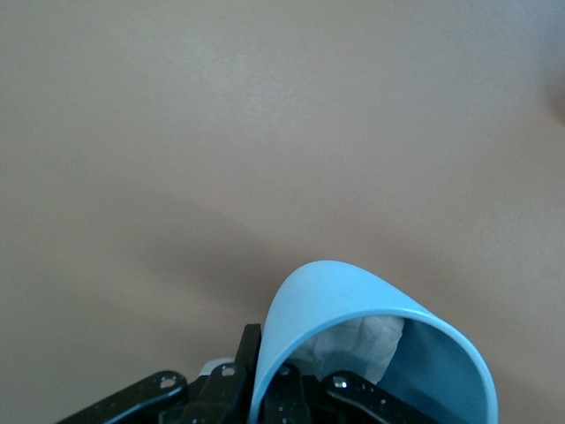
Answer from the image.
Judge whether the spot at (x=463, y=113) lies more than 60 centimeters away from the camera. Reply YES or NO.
NO

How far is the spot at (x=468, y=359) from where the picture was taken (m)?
0.121 meters

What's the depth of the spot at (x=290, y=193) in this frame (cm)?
27.2 centimeters

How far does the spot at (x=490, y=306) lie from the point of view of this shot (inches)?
11.4 inches

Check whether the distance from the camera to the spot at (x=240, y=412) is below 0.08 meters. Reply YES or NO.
NO

